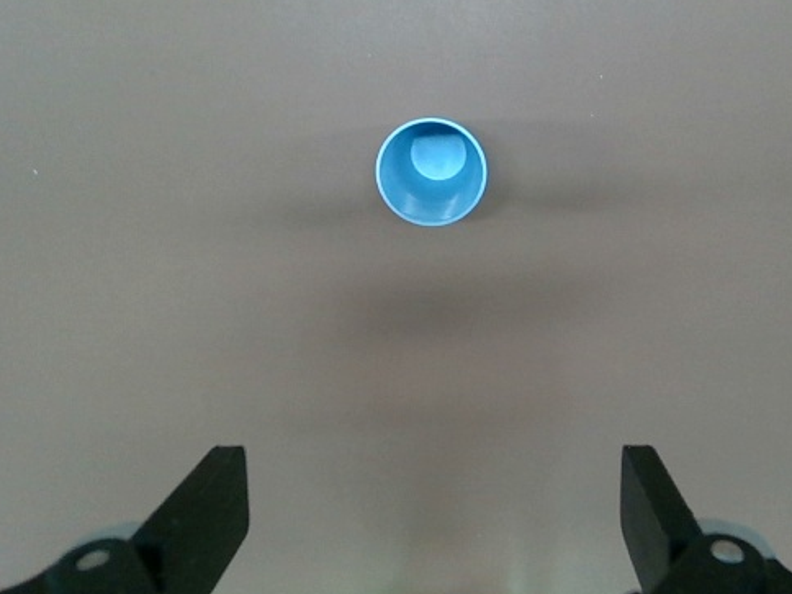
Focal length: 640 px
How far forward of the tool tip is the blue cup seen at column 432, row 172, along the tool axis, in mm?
398 millimeters.
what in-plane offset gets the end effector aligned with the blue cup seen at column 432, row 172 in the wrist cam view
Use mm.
28 millimeters to the left, 69 millimeters up.
